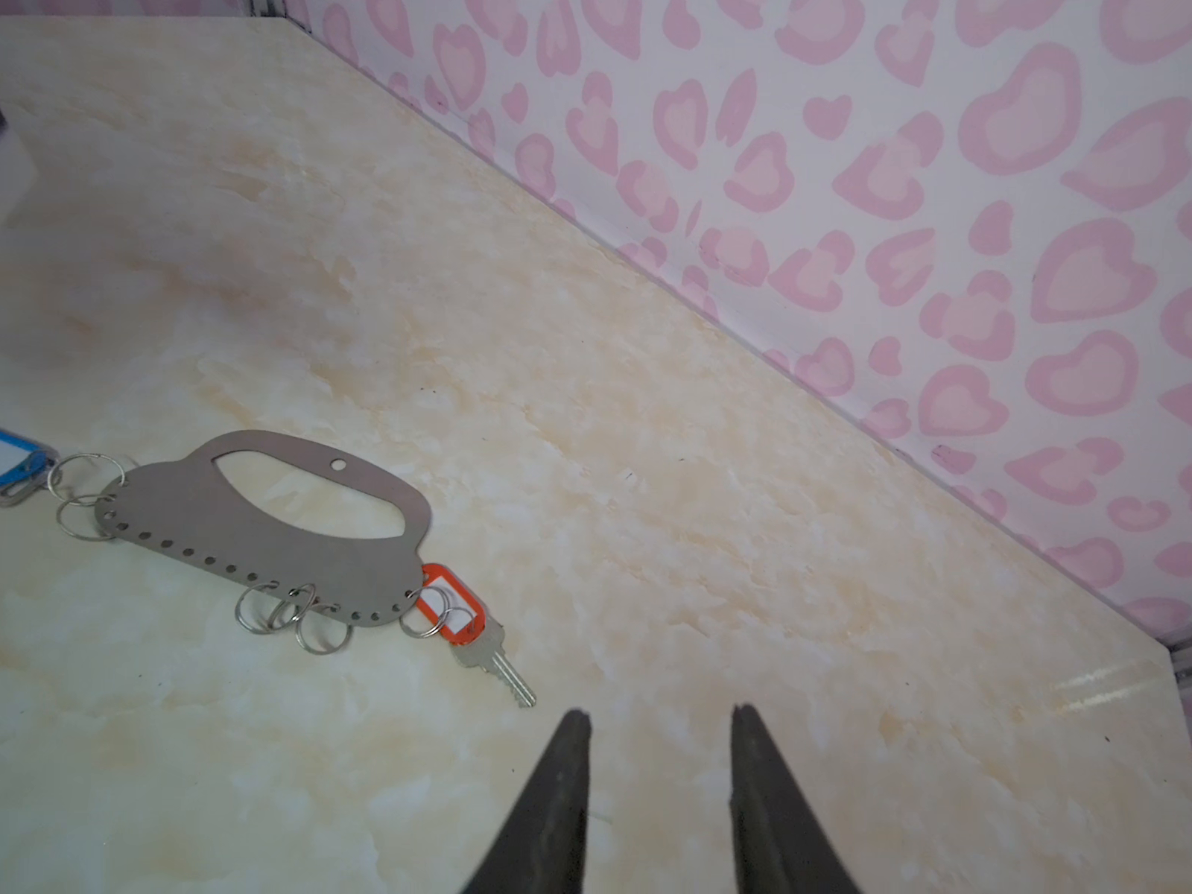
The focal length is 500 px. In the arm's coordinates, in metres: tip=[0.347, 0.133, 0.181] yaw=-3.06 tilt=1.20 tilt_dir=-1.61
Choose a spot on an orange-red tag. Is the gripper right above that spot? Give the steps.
Orange-red tag: at (457, 621)
Going straight down, the gripper lands at: (530, 839)
Gap right in the picture ≈ -0.051 m
Gap up in the picture ≈ 0.084 m
Picture right, in the arm's axes = (cos(yaw), sin(yaw)) = (cos(-3.06), sin(-3.06)) = (-0.997, -0.082)
Picture up, in the arm's axes = (-sin(yaw), cos(yaw)) = (0.082, -0.997)
Move = gap right × picture right + gap up × picture up = -0.051 × (-0.997, -0.082) + 0.084 × (0.082, -0.997) = (0.058, -0.080) m
New position = tip + move = (0.347, 0.133) + (0.058, -0.080) = (0.405, 0.053) m
Distance to move = √(0.058² + (-0.080)²) = 0.099 m
Lined up (within 0.02 m)? 0.099 ≥ 0.02, so no
